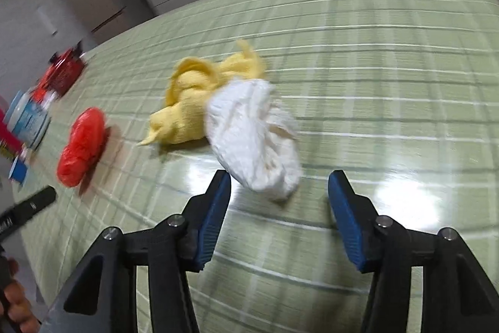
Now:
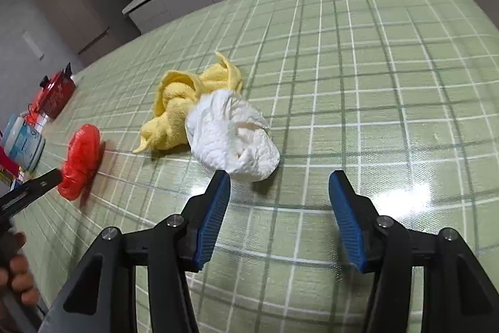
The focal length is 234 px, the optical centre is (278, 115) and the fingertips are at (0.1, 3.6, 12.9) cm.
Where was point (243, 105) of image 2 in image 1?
[279, 105]
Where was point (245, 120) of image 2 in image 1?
[275, 120]
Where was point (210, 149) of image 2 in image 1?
[234, 150]
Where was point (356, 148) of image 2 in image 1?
[393, 164]
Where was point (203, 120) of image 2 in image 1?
[226, 114]
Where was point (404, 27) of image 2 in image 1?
[443, 34]
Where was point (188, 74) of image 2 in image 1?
[206, 62]
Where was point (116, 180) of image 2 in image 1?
[120, 171]
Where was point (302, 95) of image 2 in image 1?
[334, 97]
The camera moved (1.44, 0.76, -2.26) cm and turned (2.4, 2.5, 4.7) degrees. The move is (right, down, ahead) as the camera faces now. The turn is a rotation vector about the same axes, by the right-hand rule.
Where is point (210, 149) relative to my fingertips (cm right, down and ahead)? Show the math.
In image 1: (234, 150)
Lens distortion: small
With the camera's turn undone = (234, 150) rotated by (-2.4, -2.5, -4.7) degrees = (226, 164)
Shift in x = 226 - 210 = 16 px
Pixels from centre = 226 - 278 = -52 px
Depth = (focal length × move right - pixels from centre × move ahead) / shift = (234 × 1.44 - (-52) × (-2.26)) / 16 = (336.96 - 117.52) / 16 = 219.44 / 16 = 13.7 cm
Right of the camera ≈ -4.2 cm
Down from the camera ≈ 2.1 cm
Offset = (right, down, depth) - fingertips = (-4.2, 2.1, 13.7) - (0.1, 3.6, 12.9) = (-4.3, -1.5, 0.8) cm
Is that point where the fingertips would close? maybe
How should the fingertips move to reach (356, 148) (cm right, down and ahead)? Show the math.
In image 1: (393, 164)
Lens distortion: too large to triangulate
Depth ≈ 15.9 cm
Right of the camera ≈ 5.6 cm
Down from the camera ≈ 2.4 cm
Offset = (right, down, depth) - fingertips = (5.6, 2.4, 15.9) - (0.1, 3.6, 12.9) = (5.5, -1.2, 3.0) cm
Is that point where the fingertips would close? no
